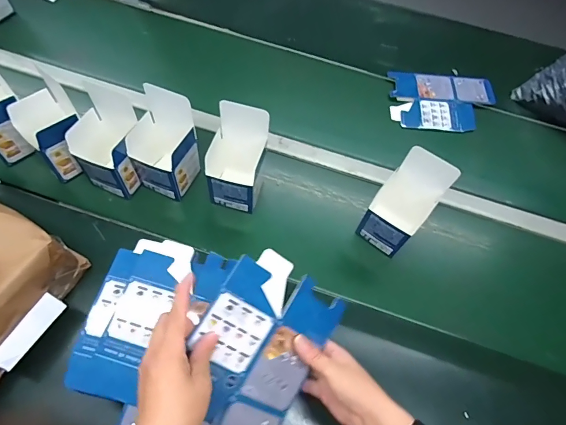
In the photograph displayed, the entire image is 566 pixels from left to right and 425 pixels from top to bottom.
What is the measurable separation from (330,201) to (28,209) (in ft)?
1.718

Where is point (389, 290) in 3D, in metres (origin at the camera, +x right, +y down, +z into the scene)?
(0.193, 0.140, 0.662)

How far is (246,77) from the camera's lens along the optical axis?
806 millimetres

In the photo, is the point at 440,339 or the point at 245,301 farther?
the point at 440,339

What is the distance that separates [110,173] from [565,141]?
94.8 cm

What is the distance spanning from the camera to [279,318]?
1.310ft

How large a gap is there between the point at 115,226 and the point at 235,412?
0.383 metres

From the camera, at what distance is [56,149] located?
602 mm

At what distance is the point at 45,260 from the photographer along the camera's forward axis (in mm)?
491

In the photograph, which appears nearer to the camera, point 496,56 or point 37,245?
point 37,245

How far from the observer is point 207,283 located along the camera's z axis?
0.443 m

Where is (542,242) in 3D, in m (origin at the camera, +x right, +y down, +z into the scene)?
(0.496, 0.057, 0.701)

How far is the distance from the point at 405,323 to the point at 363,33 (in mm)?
677

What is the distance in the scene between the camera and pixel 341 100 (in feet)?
2.654

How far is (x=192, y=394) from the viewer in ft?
1.012

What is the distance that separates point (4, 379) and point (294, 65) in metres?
0.753

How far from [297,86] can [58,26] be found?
0.573 meters

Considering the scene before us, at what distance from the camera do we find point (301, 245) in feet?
2.226

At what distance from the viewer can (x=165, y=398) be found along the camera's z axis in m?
0.295

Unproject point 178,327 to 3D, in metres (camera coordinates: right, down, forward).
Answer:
(-0.093, 0.102, 0.326)

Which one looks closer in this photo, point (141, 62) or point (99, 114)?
point (99, 114)

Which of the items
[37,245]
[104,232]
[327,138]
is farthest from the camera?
[327,138]

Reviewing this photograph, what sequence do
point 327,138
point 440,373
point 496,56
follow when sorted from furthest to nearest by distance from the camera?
point 496,56, point 327,138, point 440,373
